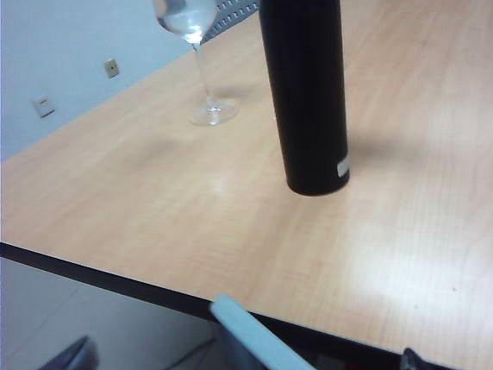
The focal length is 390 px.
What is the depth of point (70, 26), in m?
2.191
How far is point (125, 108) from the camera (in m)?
0.630
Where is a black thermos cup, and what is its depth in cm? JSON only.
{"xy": [299, 21], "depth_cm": 27.9}
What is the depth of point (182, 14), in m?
0.462
